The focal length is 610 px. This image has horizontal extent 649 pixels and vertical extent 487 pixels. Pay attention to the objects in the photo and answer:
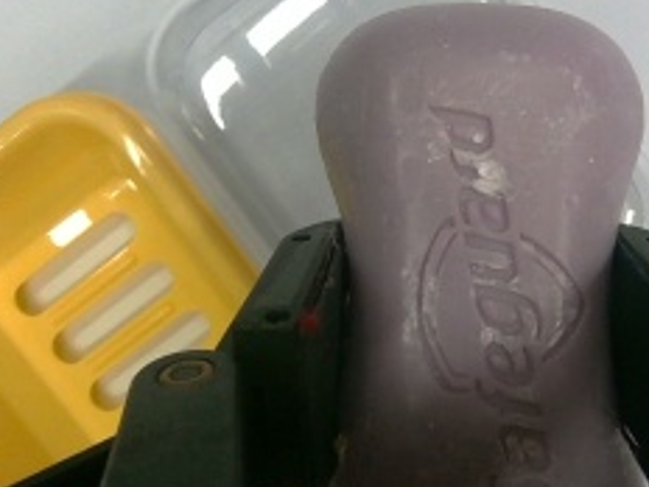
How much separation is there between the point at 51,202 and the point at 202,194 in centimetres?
5.1

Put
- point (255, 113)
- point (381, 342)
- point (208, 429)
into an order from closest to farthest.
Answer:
1. point (208, 429)
2. point (381, 342)
3. point (255, 113)

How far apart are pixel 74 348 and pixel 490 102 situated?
15.2cm

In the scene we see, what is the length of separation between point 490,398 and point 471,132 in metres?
0.036

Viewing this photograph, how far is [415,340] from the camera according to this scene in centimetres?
8.1

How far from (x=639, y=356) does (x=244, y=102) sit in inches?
5.31

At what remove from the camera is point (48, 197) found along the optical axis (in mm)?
179

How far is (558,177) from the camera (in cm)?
7.9

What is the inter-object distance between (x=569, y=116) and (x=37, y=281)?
0.161 metres

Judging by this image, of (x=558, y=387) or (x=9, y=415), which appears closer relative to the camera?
(x=558, y=387)

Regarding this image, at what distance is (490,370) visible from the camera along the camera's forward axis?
7.8 cm

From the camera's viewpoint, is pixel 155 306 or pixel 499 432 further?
pixel 155 306

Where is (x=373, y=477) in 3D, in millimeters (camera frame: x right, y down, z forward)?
(7, 32, 81)

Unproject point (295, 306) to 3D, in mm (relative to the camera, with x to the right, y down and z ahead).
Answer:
(-3, 8, 76)

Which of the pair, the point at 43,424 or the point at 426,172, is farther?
the point at 43,424

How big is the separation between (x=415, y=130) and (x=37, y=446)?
0.513 ft

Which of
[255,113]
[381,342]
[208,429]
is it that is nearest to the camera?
[208,429]

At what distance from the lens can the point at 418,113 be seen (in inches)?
3.24

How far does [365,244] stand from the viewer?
0.087 metres

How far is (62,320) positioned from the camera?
7.43 inches

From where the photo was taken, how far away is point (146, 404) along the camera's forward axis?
67 millimetres

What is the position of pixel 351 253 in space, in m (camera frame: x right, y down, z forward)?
(0.004, 0.001, 0.090)

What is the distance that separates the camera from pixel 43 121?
0.154 m
